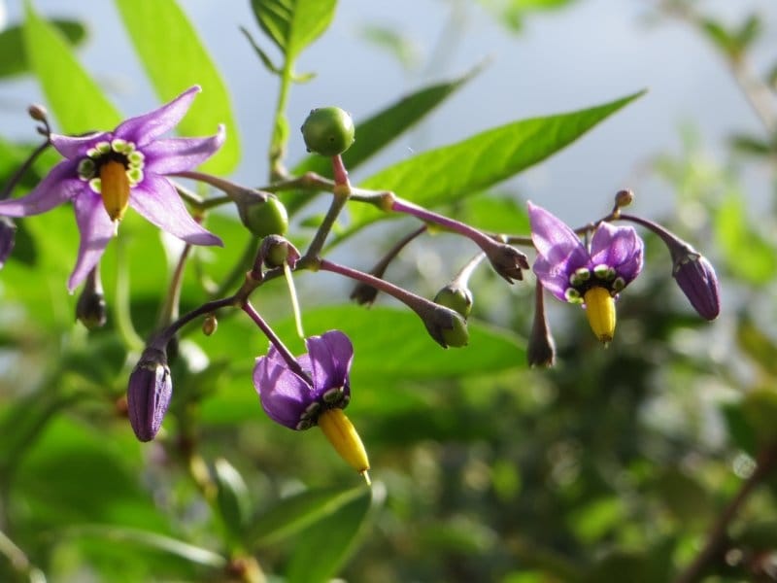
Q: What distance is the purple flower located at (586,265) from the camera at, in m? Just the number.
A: 0.148
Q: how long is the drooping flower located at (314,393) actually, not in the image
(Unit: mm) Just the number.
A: 13
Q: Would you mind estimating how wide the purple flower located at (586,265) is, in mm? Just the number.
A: 10
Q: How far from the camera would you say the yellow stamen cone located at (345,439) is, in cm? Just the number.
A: 14.1
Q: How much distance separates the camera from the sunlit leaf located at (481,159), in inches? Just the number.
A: 6.6
